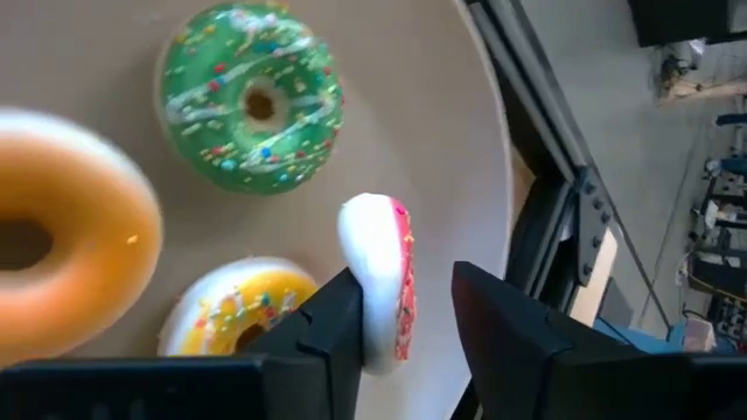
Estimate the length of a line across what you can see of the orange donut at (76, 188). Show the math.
Actual span ≈ 4.6 cm
Edge pixels: (81, 127), (81, 342)
Span in pixels = 342 − 127 = 215 px
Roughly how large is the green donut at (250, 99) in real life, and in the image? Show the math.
Actual span ≈ 5.1 cm
Edge pixels: (191, 162), (311, 31)
Span in pixels = √((311 − 191)² + (162 − 31)²) = 178 px
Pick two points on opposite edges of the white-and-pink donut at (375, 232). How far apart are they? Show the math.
Actual span ≈ 4.2 cm
Edge pixels: (368, 194), (399, 363)
Span in pixels = √((399 − 368)² + (363 − 194)²) = 172 px
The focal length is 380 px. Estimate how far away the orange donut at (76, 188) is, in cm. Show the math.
Depth = focal length × actual span ÷ span in pixels = 380 × 4.6 ÷ 215 = 8.1 cm
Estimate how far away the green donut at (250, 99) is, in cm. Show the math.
Depth = focal length × actual span ÷ span in pixels = 380 × 5.1 ÷ 178 = 10.9 cm
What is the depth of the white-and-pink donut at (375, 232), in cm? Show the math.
Depth = focal length × actual span ÷ span in pixels = 380 × 4.2 ÷ 172 = 9.3 cm
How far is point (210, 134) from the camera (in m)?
0.098
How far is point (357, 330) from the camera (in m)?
0.085
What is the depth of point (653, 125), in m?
3.270
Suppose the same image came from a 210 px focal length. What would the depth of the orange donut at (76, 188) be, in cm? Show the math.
Depth = focal length × actual span ÷ span in pixels = 210 × 4.6 ÷ 215 = 4.5 cm
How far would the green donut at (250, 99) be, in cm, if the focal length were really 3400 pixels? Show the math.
Depth = focal length × actual span ÷ span in pixels = 3400 × 5.1 ÷ 178 = 97.4 cm
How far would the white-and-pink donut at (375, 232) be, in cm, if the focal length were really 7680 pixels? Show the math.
Depth = focal length × actual span ÷ span in pixels = 7680 × 4.2 ÷ 172 = 187.5 cm
